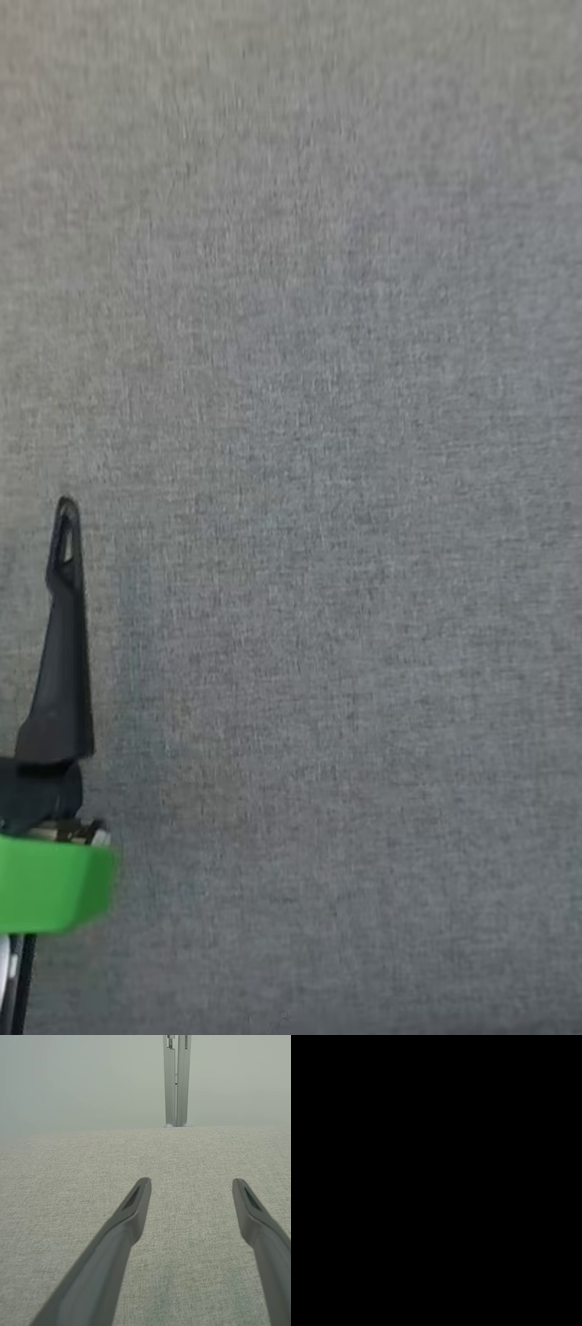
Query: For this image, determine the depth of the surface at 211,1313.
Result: Measured from the camera, the surface at 211,1313 is 12.1 centimetres away.
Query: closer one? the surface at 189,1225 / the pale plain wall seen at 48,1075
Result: Of the surface at 189,1225 and the pale plain wall seen at 48,1075, the camera is closer to the surface at 189,1225.
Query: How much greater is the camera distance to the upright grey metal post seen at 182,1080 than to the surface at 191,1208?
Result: Taking the surface at 191,1208 as the reference, the upright grey metal post seen at 182,1080 is farther away by 40.5 centimetres.
